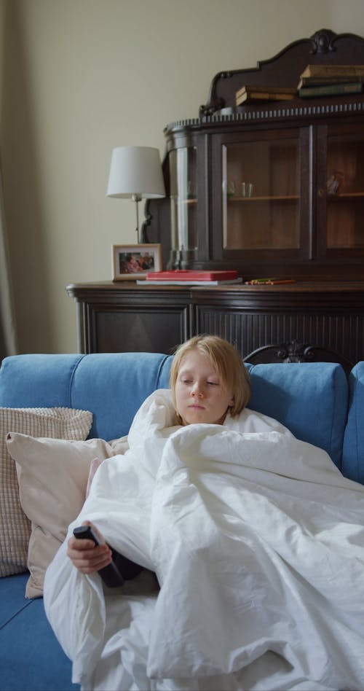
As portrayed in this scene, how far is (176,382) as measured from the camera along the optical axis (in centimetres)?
151

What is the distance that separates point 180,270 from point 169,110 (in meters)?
0.84

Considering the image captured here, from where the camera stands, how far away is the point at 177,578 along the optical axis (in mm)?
1020

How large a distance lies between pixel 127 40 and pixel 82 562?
111 inches

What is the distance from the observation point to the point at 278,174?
2.79 m

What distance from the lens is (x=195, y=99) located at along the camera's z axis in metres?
3.14

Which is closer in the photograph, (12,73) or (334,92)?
(334,92)

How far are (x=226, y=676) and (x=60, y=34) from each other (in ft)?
10.4

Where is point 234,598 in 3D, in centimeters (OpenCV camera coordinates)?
(9, 42, 108)

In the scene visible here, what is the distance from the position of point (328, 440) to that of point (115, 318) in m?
1.53

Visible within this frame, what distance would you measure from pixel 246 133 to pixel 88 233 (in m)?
1.04

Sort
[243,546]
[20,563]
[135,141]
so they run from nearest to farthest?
[243,546] < [20,563] < [135,141]

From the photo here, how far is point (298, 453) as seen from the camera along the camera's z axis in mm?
1325

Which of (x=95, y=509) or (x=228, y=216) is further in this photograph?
(x=228, y=216)

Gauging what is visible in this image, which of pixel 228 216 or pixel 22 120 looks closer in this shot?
pixel 228 216

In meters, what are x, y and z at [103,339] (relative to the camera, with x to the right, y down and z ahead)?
(-0.35, -0.03, 2.86)

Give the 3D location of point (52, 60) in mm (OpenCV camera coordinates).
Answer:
(-668, -1473, 3318)

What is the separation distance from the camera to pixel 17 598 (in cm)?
129

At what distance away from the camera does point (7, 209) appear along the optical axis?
3496mm

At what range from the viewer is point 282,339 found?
2521 millimetres

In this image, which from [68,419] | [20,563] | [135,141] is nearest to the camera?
[20,563]

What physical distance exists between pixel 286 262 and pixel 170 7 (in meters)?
1.41

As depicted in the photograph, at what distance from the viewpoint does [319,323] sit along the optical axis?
247 cm
